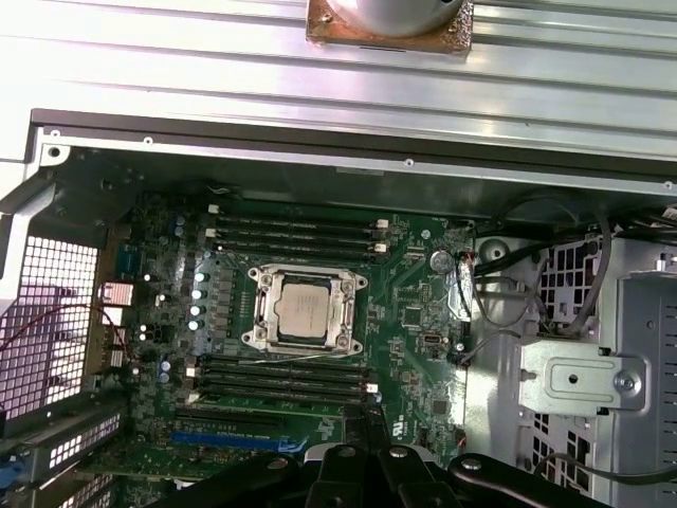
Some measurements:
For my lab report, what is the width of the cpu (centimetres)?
4.5
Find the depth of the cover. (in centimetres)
35.3
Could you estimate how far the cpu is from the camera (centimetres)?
35.2
